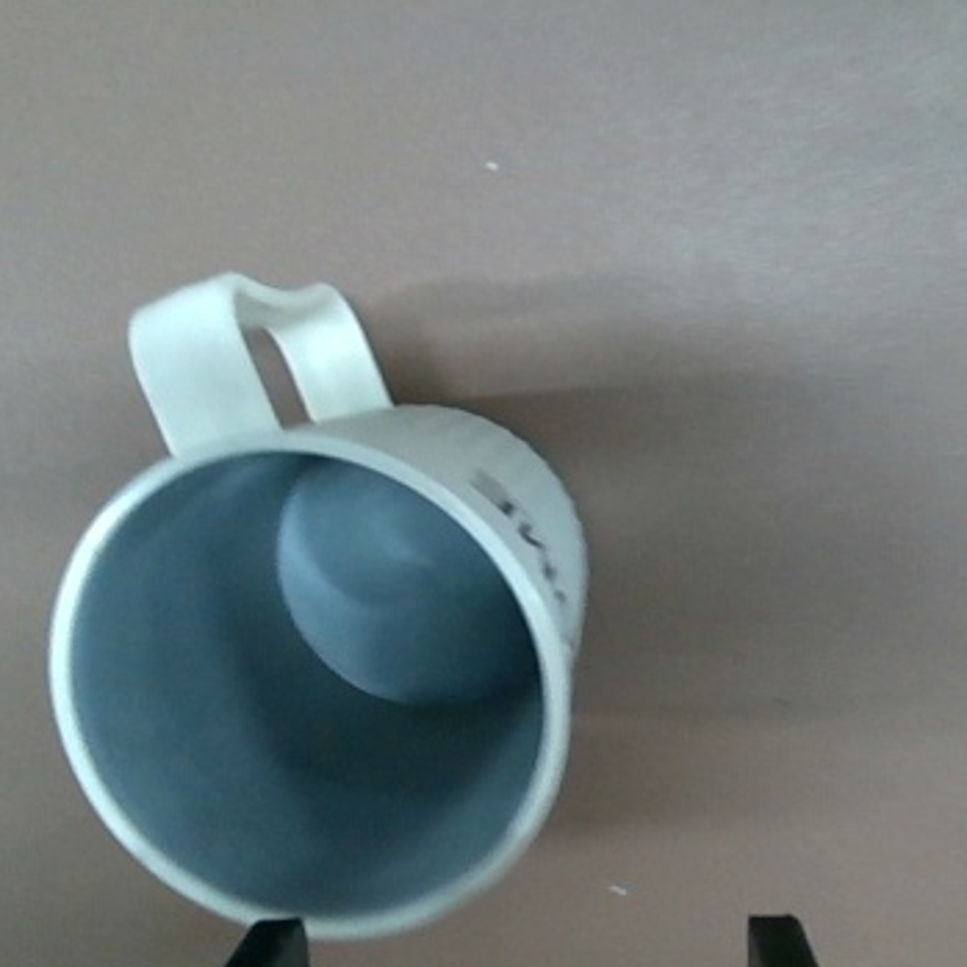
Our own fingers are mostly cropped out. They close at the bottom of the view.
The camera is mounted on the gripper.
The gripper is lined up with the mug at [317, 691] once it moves 56 mm to the left and 19 mm up.
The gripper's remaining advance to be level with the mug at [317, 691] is 97 mm.
